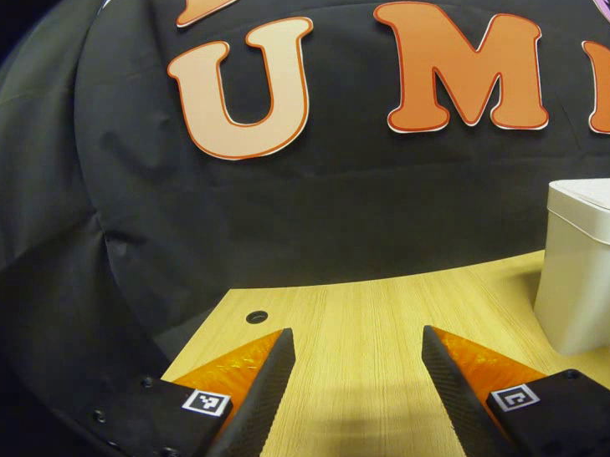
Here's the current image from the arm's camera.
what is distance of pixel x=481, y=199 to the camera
44.1 centimetres
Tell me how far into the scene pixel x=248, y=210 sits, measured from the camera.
53.6 centimetres
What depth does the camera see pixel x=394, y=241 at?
52.1 centimetres
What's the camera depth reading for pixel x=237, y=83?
41.9 centimetres
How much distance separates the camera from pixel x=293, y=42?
36.3 centimetres
